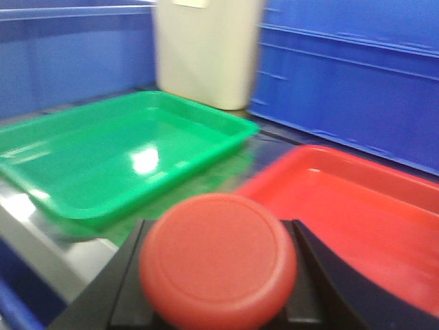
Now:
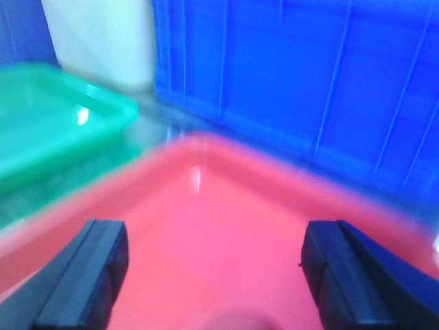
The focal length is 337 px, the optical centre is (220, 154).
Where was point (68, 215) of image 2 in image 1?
[257, 195]
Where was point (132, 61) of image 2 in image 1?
[233, 87]
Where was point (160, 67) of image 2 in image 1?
[259, 93]
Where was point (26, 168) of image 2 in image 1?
[202, 165]
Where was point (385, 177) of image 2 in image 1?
out of view
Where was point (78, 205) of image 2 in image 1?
[260, 190]
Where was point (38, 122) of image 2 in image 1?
[176, 133]
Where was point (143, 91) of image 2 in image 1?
[239, 111]
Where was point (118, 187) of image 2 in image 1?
[277, 179]
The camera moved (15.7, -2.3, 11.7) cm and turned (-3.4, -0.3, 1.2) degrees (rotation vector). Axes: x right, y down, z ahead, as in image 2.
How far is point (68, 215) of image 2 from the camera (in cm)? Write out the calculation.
Same point in image 1: (257, 195)
Lens distortion: small
With the camera's turn undone = (257, 195) rotated by (3.4, 0.3, -1.2) degrees = (259, 174)
Parallax in x = 259 - 68 = 191 px
Pixels from centre = 259 - 220 = 39 px
Depth = (focal length * move right - pixels from centre * move ahead) / parallax = (337 * 15.7 - 39 * 11.7) / 191 = (5290.9 - 456.3) / 191 = 4834.6 / 191 = 25.3 cm
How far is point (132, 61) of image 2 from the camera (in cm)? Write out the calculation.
Same point in image 1: (233, 87)
Lens distortion: small
With the camera's turn undone = (233, 87) rotated by (3.4, 0.3, -1.2) degrees = (233, 66)
Parallax in x = 233 - 132 = 101 px
Pixels from centre = 233 - 220 = 13 px
Depth = (focal length * move right - pixels from centre * move ahead) / parallax = (337 * 15.7 - 13 * 11.7) / 101 = (5290.9 - 152.1) / 101 = 5138.8 / 101 = 50.9 cm
